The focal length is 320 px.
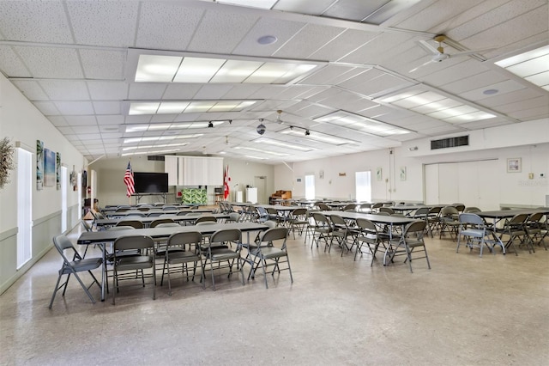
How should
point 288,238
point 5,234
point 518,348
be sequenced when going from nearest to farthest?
point 518,348 → point 5,234 → point 288,238

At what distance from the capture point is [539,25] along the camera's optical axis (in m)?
3.88

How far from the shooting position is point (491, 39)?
4273 millimetres

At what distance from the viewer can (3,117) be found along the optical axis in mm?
3979

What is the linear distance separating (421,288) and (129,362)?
347 centimetres

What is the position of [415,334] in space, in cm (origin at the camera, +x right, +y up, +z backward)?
(126, -136, -283)

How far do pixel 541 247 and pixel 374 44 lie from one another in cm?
589

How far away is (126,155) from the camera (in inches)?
649

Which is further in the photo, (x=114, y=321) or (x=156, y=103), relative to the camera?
(x=156, y=103)

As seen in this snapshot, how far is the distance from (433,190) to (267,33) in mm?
9604

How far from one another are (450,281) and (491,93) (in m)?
4.21

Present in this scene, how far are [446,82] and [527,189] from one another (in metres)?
4.98

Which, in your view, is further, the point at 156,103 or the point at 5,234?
the point at 156,103

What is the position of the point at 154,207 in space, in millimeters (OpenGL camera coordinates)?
(-3955, -808, -10445)

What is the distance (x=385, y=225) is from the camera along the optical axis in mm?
6453

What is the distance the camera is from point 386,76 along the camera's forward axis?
5.77 metres

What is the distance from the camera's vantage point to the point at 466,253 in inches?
243

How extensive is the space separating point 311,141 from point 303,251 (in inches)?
278

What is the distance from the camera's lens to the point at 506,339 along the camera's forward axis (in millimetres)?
2740

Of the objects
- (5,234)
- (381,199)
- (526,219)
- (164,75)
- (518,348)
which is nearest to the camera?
(518,348)

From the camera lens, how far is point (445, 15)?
369 cm

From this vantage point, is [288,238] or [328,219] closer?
[328,219]

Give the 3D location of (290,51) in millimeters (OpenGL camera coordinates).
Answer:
(223, 1849, -4438)
